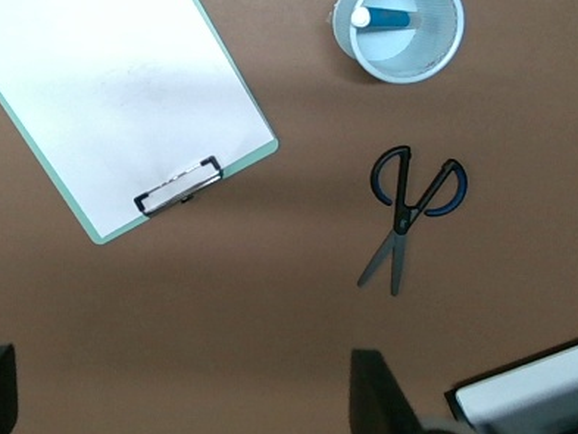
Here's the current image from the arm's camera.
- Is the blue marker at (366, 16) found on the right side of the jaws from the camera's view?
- Yep.
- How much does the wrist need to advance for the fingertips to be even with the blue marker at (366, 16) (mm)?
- 277 mm.
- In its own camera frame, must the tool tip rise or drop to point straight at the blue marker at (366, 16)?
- Up.
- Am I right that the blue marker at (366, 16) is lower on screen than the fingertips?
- Nope.
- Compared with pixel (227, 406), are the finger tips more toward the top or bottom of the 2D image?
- Top.
